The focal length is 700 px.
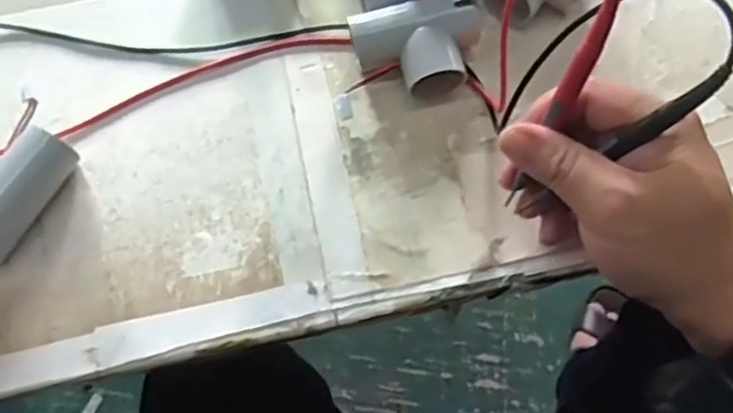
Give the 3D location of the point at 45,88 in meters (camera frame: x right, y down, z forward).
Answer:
(-0.199, -0.074, 0.430)

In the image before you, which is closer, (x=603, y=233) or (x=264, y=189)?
(x=603, y=233)

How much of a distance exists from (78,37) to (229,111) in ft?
0.382

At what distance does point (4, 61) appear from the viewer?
43.7 centimetres

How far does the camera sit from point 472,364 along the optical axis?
1.095 meters

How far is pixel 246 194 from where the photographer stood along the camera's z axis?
39.9 cm

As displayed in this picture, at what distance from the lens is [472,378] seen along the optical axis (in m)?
1.087

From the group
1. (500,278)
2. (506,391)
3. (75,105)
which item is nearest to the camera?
(500,278)

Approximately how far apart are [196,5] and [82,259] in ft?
0.578

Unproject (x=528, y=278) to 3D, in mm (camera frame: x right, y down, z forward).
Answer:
(88, 39, 380)

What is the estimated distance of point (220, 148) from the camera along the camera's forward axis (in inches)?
16.16

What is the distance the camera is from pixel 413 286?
380 millimetres

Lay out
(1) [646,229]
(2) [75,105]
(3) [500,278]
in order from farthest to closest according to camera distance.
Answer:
(2) [75,105]
(3) [500,278]
(1) [646,229]

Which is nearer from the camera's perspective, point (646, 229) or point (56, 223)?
point (646, 229)

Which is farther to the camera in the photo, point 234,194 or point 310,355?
point 310,355

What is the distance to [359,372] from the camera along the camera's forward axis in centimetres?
109.5

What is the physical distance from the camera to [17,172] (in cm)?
37.5

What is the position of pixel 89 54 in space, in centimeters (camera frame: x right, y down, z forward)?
(-17.5, -9.6, 43.8)

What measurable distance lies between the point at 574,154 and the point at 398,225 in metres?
0.112

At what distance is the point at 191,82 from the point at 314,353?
72.5cm

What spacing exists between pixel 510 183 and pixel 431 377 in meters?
0.777

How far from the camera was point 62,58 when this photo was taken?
436 mm

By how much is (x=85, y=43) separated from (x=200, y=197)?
0.444 ft
